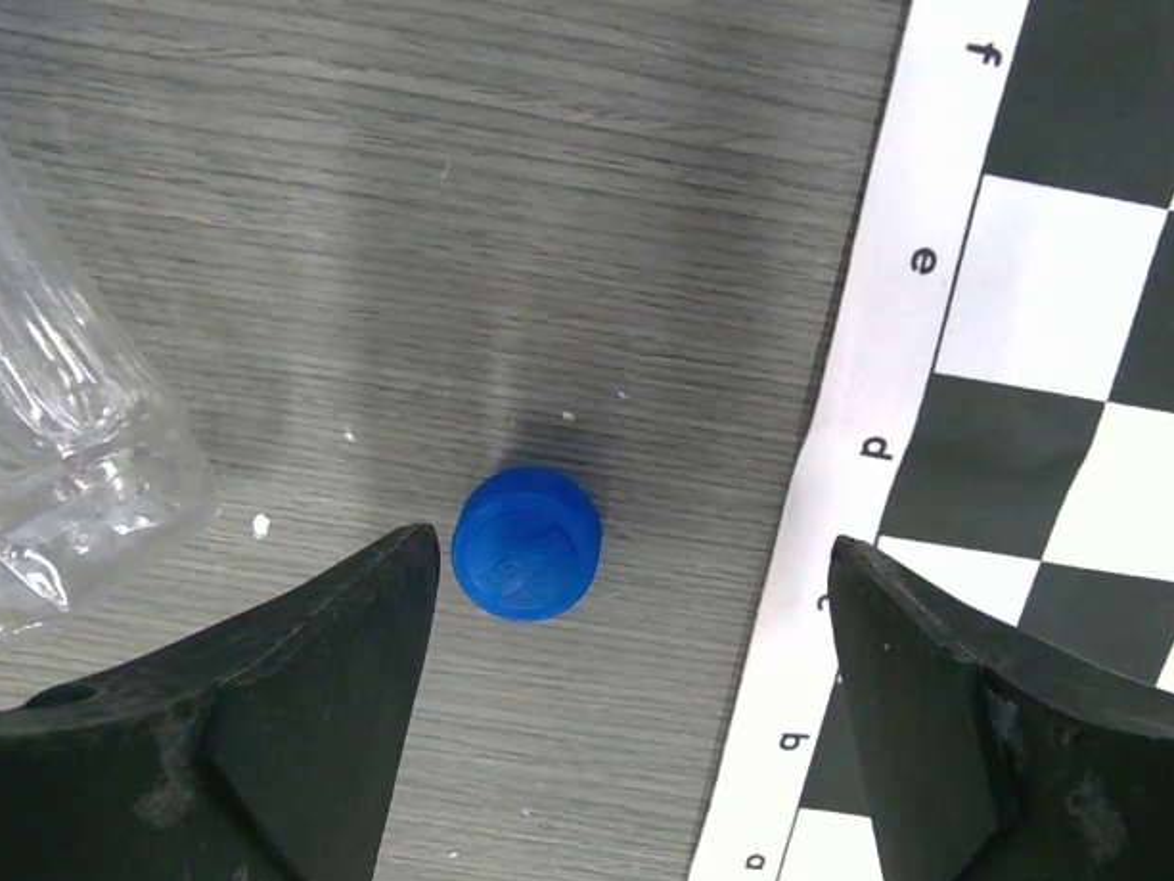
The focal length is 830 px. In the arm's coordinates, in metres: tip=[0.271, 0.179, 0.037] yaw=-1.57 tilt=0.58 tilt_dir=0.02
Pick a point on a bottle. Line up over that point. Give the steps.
Bottle: at (22, 479)
Going straight down, the gripper lands at: (631, 505)
Error right in the image ≈ -0.106 m
Error up in the image ≈ 0.015 m
Image right, in the arm's axes = (cos(yaw), sin(yaw)) = (cos(-1.57), sin(-1.57)) = (0.001, -1.000)
Image up, in the arm's axes = (-sin(yaw), cos(yaw)) = (1.000, 0.001)
Move = error right * image right + error up * image up = -0.106 * (0.001, -1.000) + 0.015 * (1.000, 0.001) = (0.015, 0.106) m
Target = tip + move = (0.271, 0.179) + (0.015, 0.106) = (0.286, 0.285) m
Distance to move = sqrt(0.015^2 + 0.106^2) = 0.107 m
Already lined up (within 0.02 m)? 0.107 >= 0.02, so no
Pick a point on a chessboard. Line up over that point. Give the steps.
Chessboard: at (1132, 426)
Going straight down, the gripper lands at: (631, 505)
Error right in the image ≈ 0.102 m
Error up in the image ≈ 0.018 m
Image right, in the arm's axes = (cos(yaw), sin(yaw)) = (cos(-1.57), sin(-1.57)) = (0.001, -1.000)
Image up, in the arm's axes = (-sin(yaw), cos(yaw)) = (1.000, 0.001)
Move = error right * image right + error up * image up = 0.102 * (0.001, -1.000) + 0.018 * (1.000, 0.001) = (0.018, -0.102) m
Target = tip + move = (0.271, 0.179) + (0.018, -0.102) = (0.289, 0.077) m
Distance to move = sqrt(0.018^2 + (-0.102)^2) = 0.104 m
Already lined up (within 0.02 m)? 0.104 >= 0.02, so no
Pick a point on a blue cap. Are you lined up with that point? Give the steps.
Blue cap: at (529, 518)
Going straight down, the gripper lands at: (631, 505)
Error right in the image ≈ -0.020 m
Error up in the image ≈ 0.002 m
Image right, in the arm's axes = (cos(yaw), sin(yaw)) = (cos(-1.57), sin(-1.57)) = (0.001, -1.000)
Image up, in the arm's axes = (-sin(yaw), cos(yaw)) = (1.000, 0.001)
Move = error right * image right + error up * image up = -0.020 * (0.001, -1.000) + 0.002 * (1.000, 0.001) = (0.002, 0.020) m
Target = tip + move = (0.271, 0.179) + (0.002, 0.020) = (0.273, 0.199) m
Distance to move = sqrt(0.002^2 + 0.020^2) = 0.02010 m
Lined up (within 0.02 m)? 0.02010 >= 0.02, so no
